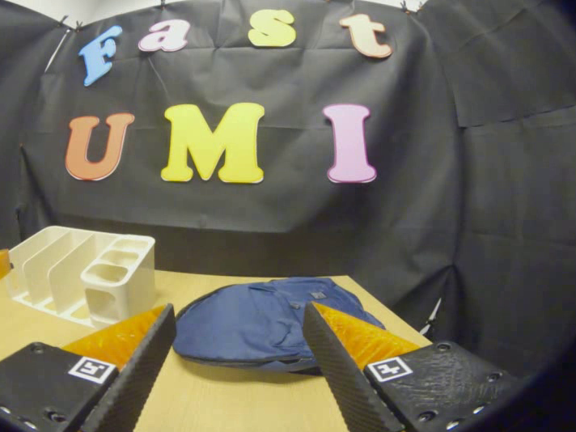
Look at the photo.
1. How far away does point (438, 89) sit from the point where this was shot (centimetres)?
Around 79 centimetres.
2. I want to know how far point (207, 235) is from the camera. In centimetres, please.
Around 81 centimetres.
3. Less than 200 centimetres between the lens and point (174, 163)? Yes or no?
yes
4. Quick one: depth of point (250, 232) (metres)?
Looks like 0.83 metres.
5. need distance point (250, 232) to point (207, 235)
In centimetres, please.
I get 14 centimetres.
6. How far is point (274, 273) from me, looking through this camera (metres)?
I'd estimate 0.87 metres.
